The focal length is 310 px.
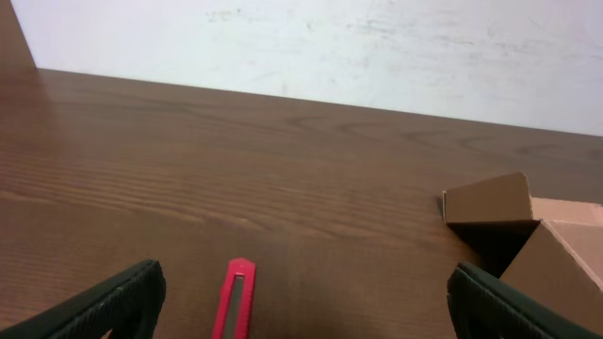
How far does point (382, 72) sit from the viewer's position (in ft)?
1.78

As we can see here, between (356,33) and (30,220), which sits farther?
(356,33)

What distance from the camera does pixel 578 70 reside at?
0.52m

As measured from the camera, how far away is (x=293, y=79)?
1.850ft

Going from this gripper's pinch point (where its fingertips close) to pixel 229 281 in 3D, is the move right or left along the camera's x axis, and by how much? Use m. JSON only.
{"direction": "left", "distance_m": 0.061}

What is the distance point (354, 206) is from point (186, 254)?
0.19 m

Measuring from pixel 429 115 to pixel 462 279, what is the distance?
0.55m

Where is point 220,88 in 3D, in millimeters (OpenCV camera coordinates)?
(-160, -157, 586)

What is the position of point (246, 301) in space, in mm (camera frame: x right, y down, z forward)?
(-45, 103, 238)

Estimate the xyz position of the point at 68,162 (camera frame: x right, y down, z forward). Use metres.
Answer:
(-0.290, -0.009, 0.372)

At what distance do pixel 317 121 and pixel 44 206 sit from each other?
376mm

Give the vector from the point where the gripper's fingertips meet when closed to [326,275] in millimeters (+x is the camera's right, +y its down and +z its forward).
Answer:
(21, 62, 182)

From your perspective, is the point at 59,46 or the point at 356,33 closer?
the point at 356,33

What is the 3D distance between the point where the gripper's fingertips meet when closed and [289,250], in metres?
0.21

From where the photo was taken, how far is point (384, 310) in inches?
10.02

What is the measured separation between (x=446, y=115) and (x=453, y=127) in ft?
0.11

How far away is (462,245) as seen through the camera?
0.32 meters

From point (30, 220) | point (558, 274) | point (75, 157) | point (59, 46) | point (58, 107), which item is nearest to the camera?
point (558, 274)

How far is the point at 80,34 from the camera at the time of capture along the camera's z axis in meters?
0.55

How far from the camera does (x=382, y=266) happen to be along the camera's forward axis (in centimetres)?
29.2

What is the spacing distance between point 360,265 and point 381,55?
38.1 centimetres

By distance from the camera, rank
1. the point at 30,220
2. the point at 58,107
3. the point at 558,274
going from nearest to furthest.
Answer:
1. the point at 558,274
2. the point at 30,220
3. the point at 58,107

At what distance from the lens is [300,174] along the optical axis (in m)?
0.40

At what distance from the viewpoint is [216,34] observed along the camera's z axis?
1.740ft

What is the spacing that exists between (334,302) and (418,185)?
0.21 metres

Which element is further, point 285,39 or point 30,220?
point 285,39

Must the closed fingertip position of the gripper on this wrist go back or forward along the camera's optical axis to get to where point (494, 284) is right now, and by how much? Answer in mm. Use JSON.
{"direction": "back", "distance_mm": 17}
